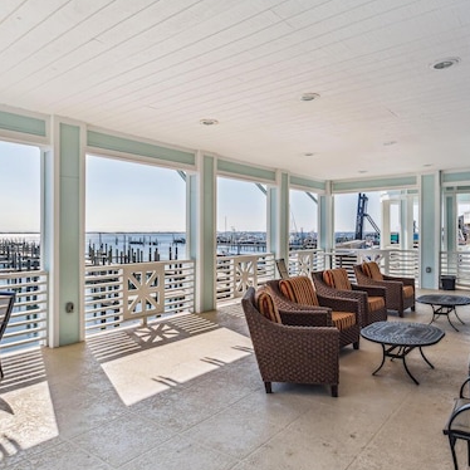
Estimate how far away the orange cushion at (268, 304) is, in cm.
356.8
